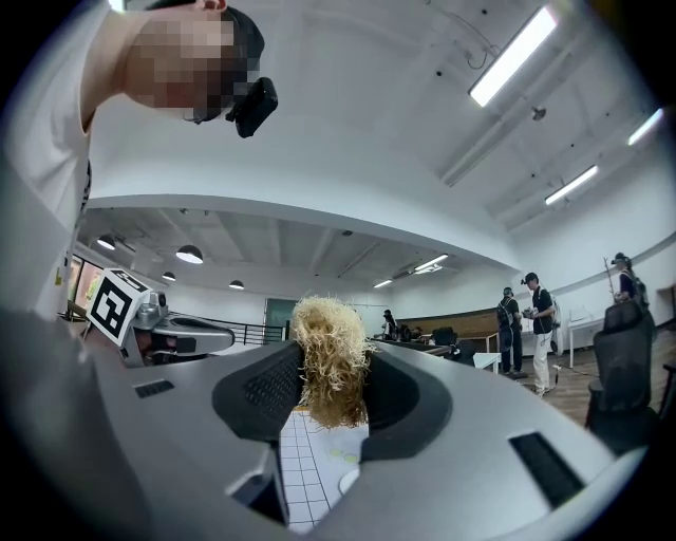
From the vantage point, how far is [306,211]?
1.286 m

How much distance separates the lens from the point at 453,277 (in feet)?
14.749

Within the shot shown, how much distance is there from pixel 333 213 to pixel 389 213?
599mm

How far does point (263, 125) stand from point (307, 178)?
1.011 metres

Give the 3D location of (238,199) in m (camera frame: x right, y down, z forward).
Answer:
(-0.771, -0.531, 1.102)

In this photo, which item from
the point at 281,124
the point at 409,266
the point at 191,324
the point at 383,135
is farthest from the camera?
the point at 409,266

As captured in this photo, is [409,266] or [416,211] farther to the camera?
[409,266]

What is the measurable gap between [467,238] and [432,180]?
3.383 ft

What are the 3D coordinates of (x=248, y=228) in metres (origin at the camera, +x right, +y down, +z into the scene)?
(-2.372, -1.019, 4.015)

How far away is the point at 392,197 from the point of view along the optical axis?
1.620m

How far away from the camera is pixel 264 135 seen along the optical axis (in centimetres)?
136.8

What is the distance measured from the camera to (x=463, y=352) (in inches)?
35.90

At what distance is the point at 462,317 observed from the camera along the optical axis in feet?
12.913

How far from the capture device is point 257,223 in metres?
3.809

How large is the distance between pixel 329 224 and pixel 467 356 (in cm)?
163.6

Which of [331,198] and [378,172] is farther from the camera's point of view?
[378,172]

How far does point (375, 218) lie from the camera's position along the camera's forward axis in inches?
56.48
